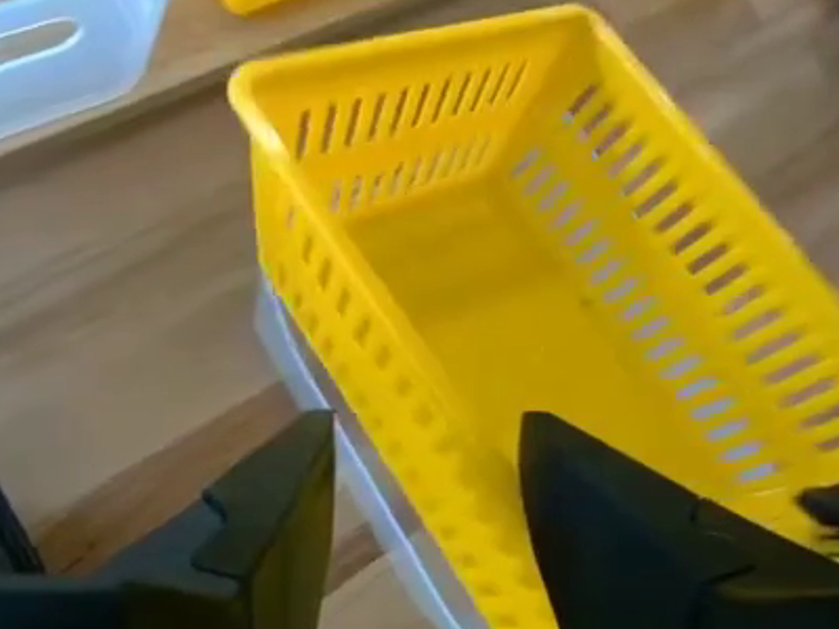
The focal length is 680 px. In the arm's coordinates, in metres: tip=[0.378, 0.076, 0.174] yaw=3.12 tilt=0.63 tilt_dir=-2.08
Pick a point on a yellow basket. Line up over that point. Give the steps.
Yellow basket: pixel (529, 258)
Going straight down, the gripper lands at: (256, 458)
Error right in the image ≈ 0.084 m
Error up in the image ≈ 0.072 m
Image right, in the arm's axes = (cos(yaw), sin(yaw)) = (cos(3.12), sin(3.12)) = (-1.000, 0.022)
Image up, in the arm's axes = (-sin(yaw), cos(yaw)) = (-0.022, -1.000)
Move = error right * image right + error up * image up = 0.084 * (-1.000, 0.022) + 0.072 * (-0.022, -1.000) = (-0.086, -0.070) m
Target = tip + move = (0.378, 0.076) + (-0.086, -0.070) = (0.292, 0.006) m
Distance to move = sqrt((-0.086)^2 + (-0.070)^2) = 0.111 m
Already lined up (within 0.02 m)? 0.111 >= 0.02, so no
